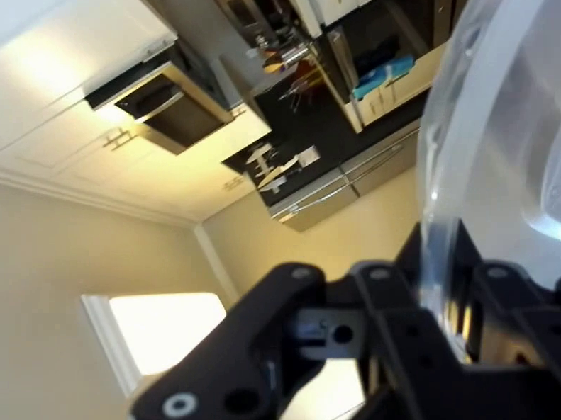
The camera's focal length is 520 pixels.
From where the camera is, is the surface at (x=213, y=360) the more distant one compared to the surface at (x=459, y=247)? (yes/no)

no

From where the camera is, is the surface at (x=464, y=411) the more distant one compared to the surface at (x=329, y=237)? (yes/no)

no

From where the camera is, is the surface at (x=3, y=341) the more distant one compared to the surface at (x=201, y=369)? (yes/no)

yes

need distance the surface at (x=232, y=394) to the surface at (x=201, y=369)
Give it in mm. Tell me briefly.

Best guess: 9 mm.

Please compute the straight-line distance between the surface at (x=459, y=247) and the surface at (x=213, y=360). Give it in mm. Tell me briefly.

77 mm

If I'm looking through this camera, how far away is the surface at (x=232, y=394)? Give it in mm. Tell me briefly.

Around 89 mm.

If you stretched a string from the surface at (x=3, y=341) straight to the surface at (x=464, y=411), how long would it be? Give it in mm. Tell me briefly.

That's roughly 1709 mm.

